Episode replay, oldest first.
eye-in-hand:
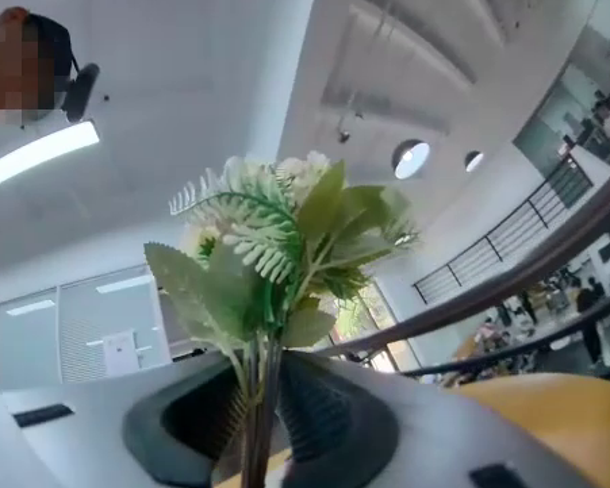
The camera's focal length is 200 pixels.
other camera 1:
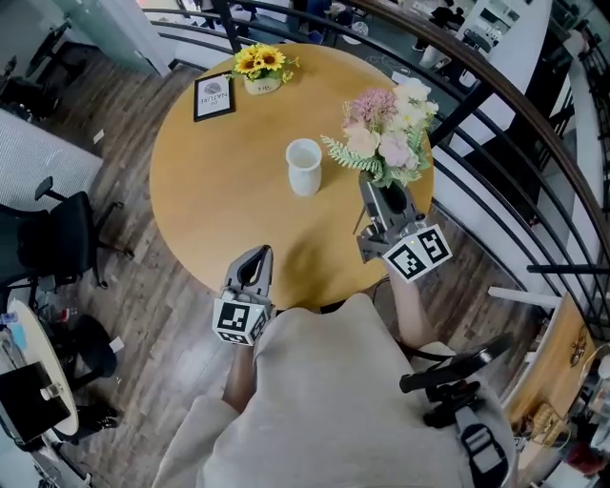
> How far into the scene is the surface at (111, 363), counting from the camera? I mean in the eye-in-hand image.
1.04 meters
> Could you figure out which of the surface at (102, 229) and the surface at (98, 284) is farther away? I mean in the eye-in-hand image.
the surface at (102, 229)
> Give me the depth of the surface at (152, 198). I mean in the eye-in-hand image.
2.02 meters
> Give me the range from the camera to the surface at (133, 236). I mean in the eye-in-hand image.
1.69 meters
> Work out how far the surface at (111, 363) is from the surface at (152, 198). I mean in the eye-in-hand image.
1.88 meters
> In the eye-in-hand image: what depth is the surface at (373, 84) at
2.57 meters
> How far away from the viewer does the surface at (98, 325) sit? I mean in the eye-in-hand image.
1.15 meters
